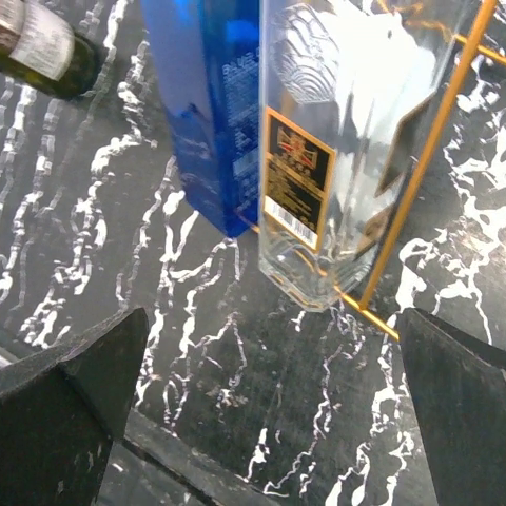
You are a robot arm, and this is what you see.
The Euclidean distance from the gripper fingertips to the bottle at <5, 32> is 386 mm.
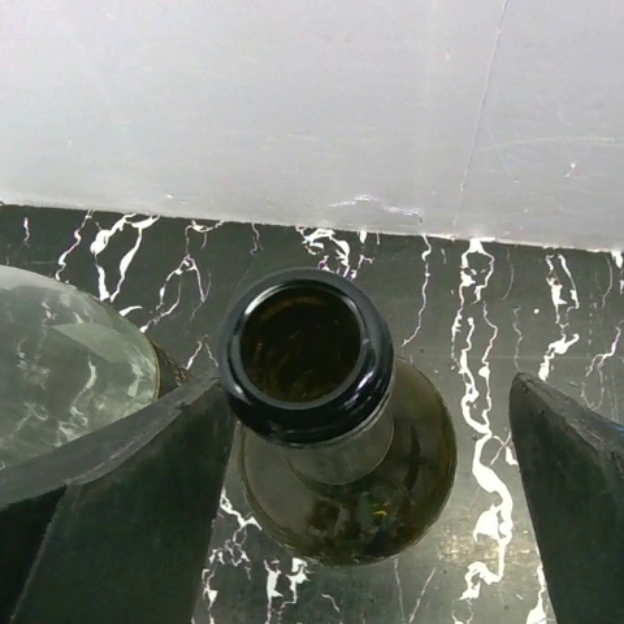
The Euclidean distance from the gripper fingertips to the wine bottle at <16, 363> is 140 mm.
